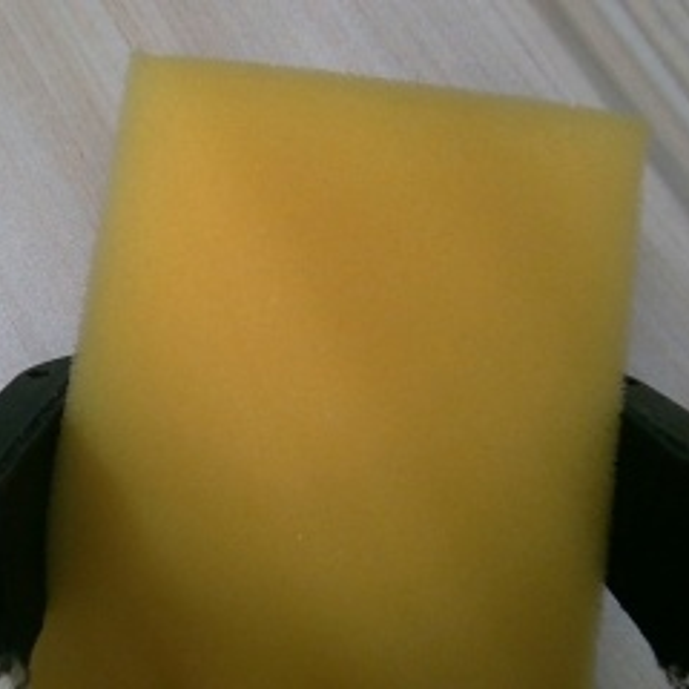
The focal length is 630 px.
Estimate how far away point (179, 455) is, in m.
0.07
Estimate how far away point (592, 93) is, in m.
0.12
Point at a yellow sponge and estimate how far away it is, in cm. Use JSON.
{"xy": [354, 403], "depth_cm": 6.7}
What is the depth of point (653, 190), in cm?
11.3
